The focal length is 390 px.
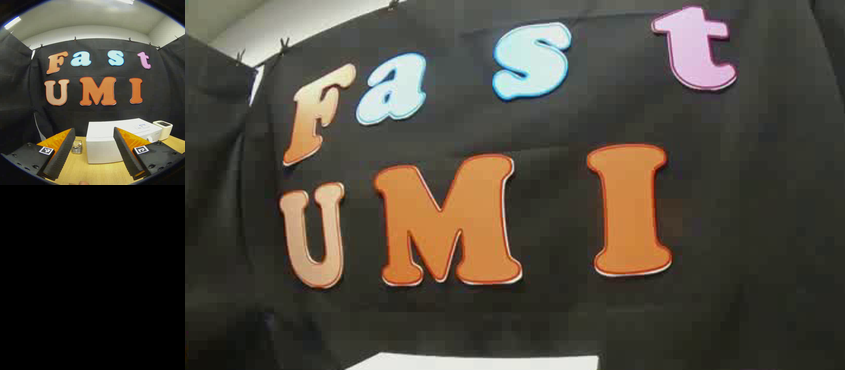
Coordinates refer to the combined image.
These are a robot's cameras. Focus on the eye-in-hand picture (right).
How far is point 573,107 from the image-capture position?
34.43 inches

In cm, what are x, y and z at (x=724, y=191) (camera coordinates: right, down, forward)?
(45.6, 0.6, 74.7)

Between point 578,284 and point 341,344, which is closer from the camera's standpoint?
point 578,284

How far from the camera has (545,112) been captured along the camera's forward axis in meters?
0.889

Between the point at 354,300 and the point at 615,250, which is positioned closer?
the point at 615,250

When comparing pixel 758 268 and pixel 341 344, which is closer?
pixel 758 268

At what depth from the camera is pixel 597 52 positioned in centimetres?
89.4

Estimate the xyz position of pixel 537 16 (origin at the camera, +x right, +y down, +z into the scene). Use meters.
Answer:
(0.022, -0.523, 0.964)

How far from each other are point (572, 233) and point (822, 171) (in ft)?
2.054

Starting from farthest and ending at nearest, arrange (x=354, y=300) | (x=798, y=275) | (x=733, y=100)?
(x=354, y=300) → (x=733, y=100) → (x=798, y=275)

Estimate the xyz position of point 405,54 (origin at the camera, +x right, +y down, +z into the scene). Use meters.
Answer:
(-0.351, -0.432, 1.047)

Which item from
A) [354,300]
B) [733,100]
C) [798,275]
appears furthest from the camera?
[354,300]

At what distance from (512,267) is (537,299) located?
0.098m

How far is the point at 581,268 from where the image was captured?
0.795m

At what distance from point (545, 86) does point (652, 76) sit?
0.258 metres

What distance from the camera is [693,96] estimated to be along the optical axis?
2.659 ft

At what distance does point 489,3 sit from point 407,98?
1.257 feet

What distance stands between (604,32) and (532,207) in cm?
53.8

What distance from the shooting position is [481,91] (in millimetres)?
946

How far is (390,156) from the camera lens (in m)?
0.980

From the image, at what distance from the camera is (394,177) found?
95.5cm

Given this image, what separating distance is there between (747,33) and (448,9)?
33.84 inches

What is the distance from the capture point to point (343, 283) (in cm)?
97.3
